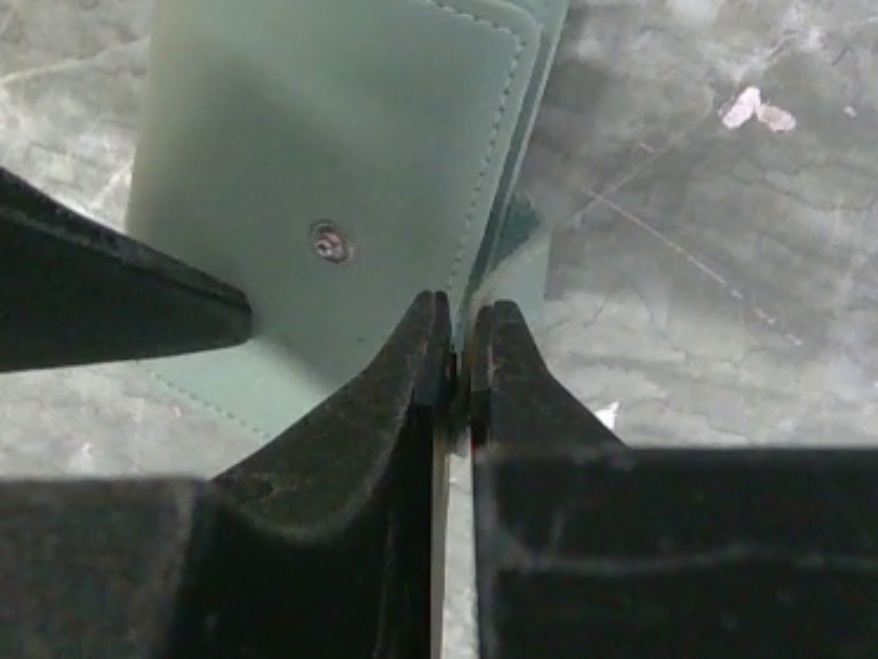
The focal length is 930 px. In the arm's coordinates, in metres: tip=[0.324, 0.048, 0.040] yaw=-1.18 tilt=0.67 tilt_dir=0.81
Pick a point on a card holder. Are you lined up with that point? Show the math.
Card holder: pixel (351, 57)
Where the gripper would land if lowered straight down: (534, 256)
Gap right in the image ≈ -0.028 m
Gap up in the image ≈ 0.037 m
Image right, in the arm's axes = (cos(yaw), sin(yaw)) = (cos(-1.18), sin(-1.18)) = (0.381, -0.925)
Image up, in the arm's axes = (-sin(yaw), cos(yaw)) = (0.925, 0.381)
Move = gap right * image right + gap up * image up = -0.028 * (0.381, -0.925) + 0.037 * (0.925, 0.381) = (0.024, 0.040) m
Goal = tip + move = (0.324, 0.048) + (0.024, 0.040) = (0.348, 0.088) m
Length of the move = sqrt(0.024^2 + 0.040^2) = 0.047 m
Lined up (within 0.02 m)? 0.047 >= 0.02, so no
